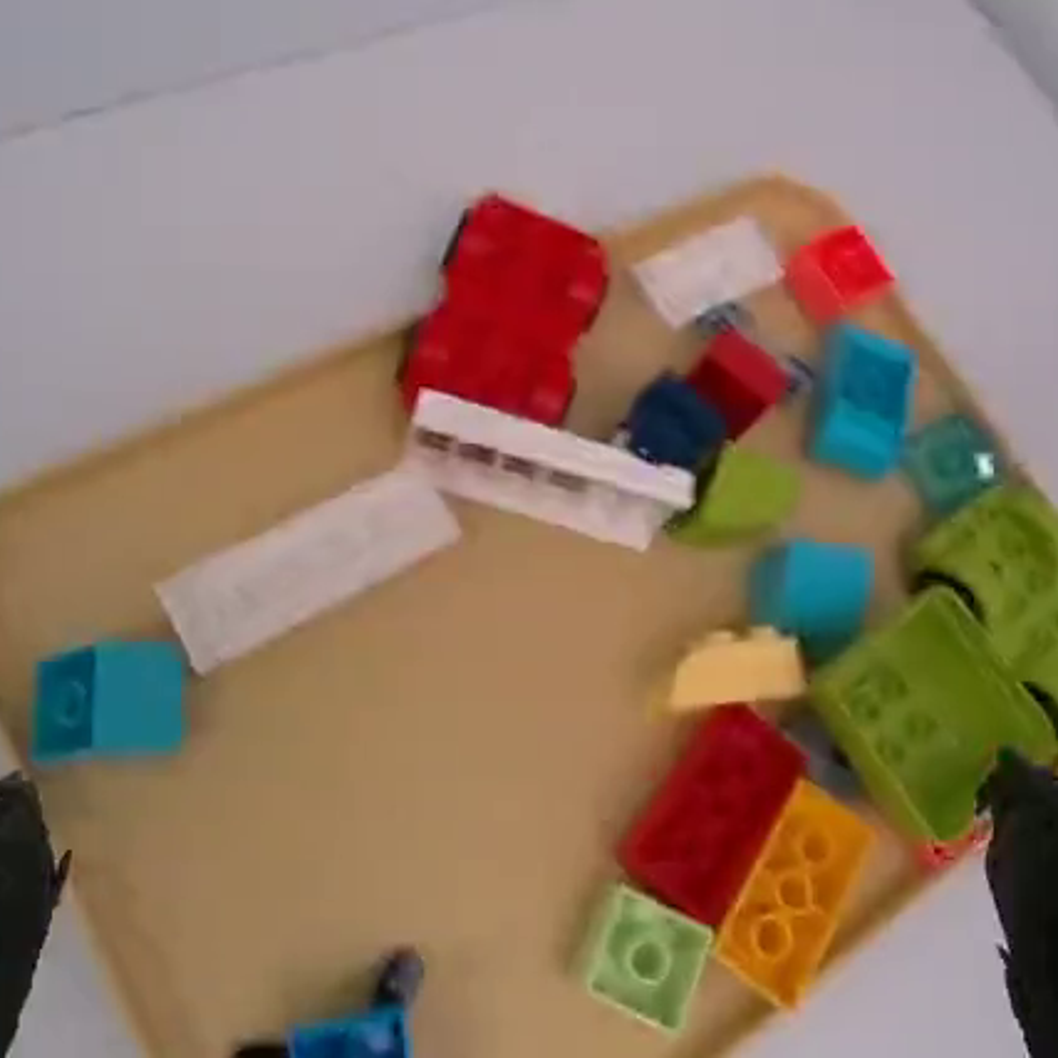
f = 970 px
Edge to edge, the turquoise brick spans 1.7 inches.
Looking through the camera, the white fence is about 13.3 inches away.
Measured from the camera, the turquoise brick is 11.1 inches away.
The segment joining the white fence at (551, 472) and the turquoise brick at (125, 704) has a length of 6.1 inches.
